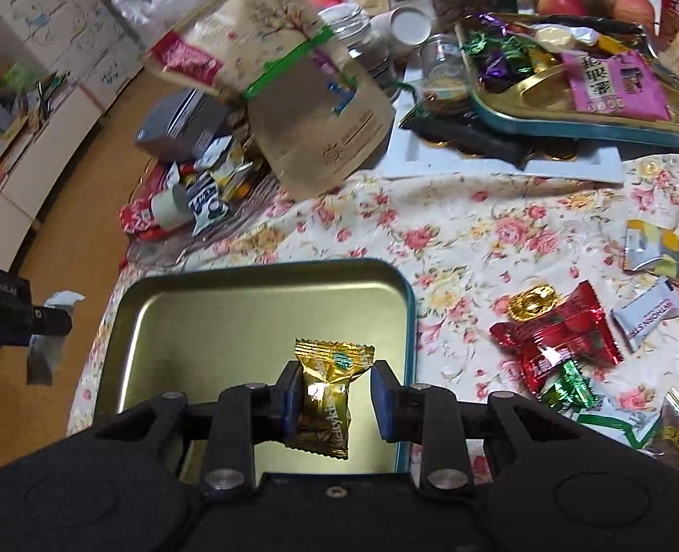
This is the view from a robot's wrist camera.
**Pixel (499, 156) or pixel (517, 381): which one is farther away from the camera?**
pixel (499, 156)

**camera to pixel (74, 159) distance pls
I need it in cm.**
157.3 cm

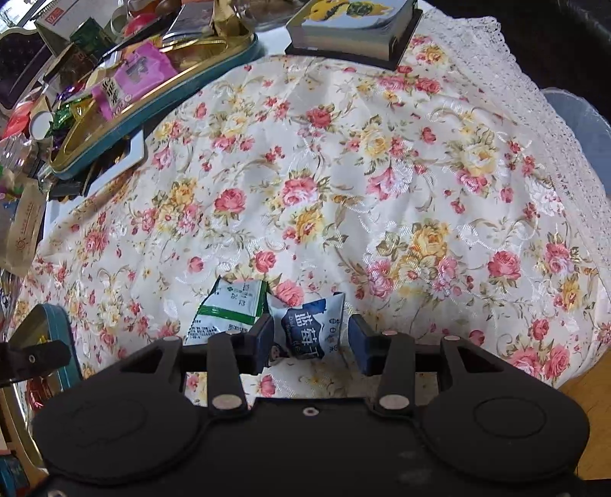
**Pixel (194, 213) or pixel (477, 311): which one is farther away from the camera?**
pixel (194, 213)

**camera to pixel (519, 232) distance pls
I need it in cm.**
16.5 cm

